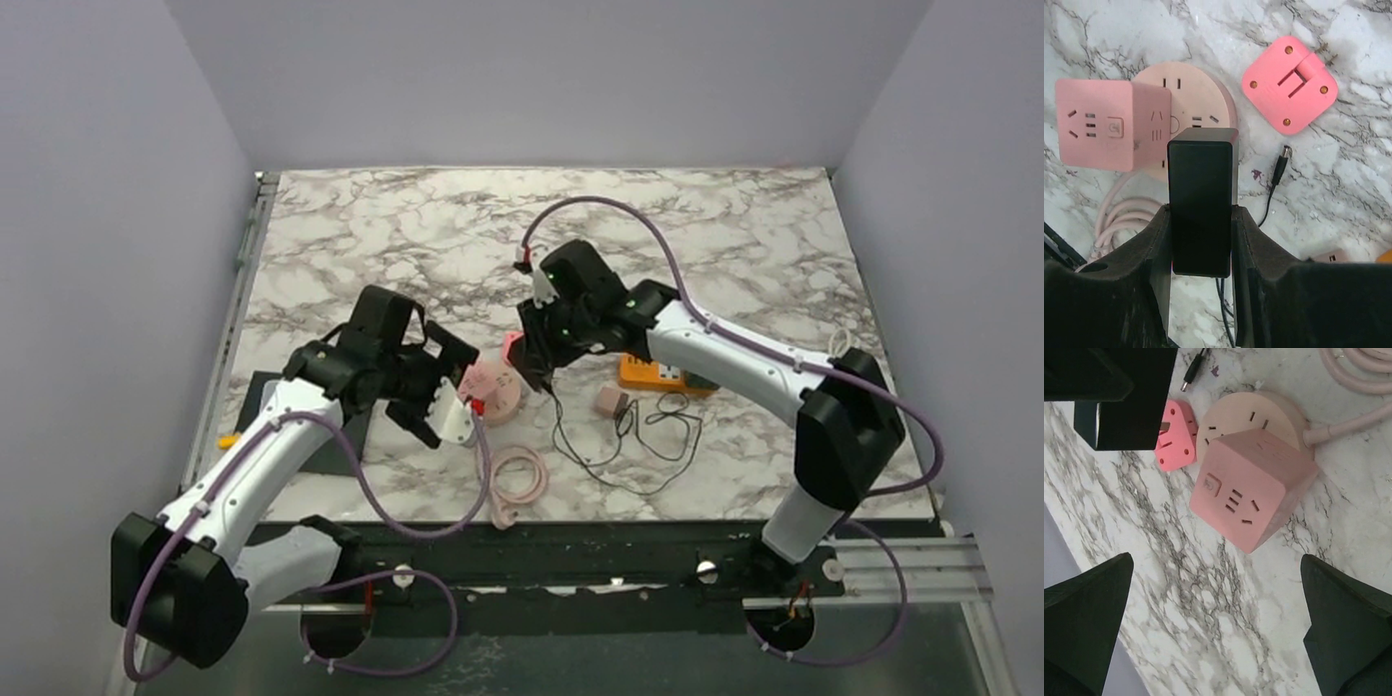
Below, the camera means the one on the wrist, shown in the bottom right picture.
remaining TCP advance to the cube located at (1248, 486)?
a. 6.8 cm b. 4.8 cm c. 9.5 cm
b. 4.8 cm
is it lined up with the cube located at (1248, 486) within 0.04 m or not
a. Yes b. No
a. Yes
